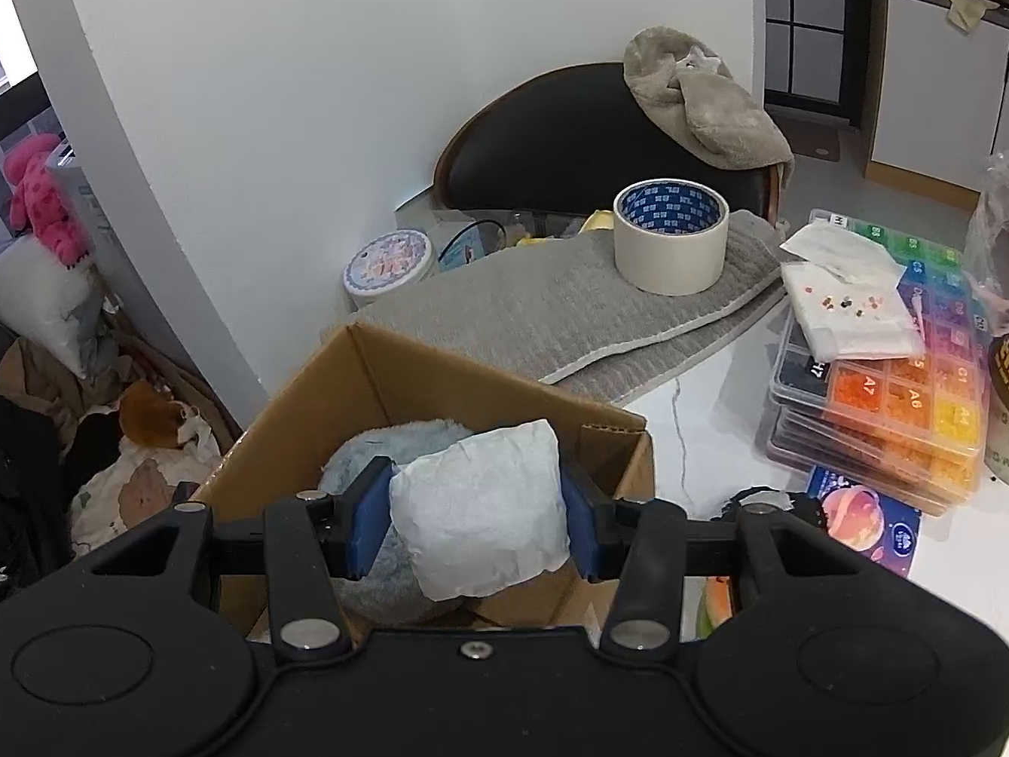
Q: Which is wider in real life, the white soft packet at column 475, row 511 or the tape roll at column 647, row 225?
A: the tape roll
Q: In the picture, is the tape roll further left or further right than the white soft packet?
A: right
Q: So to get the tape roll to the white soft packet, are we moving it closer to the camera or farther from the camera?
A: closer
Q: To land on the tape roll, should the white soft packet move up or down on screen?
A: up
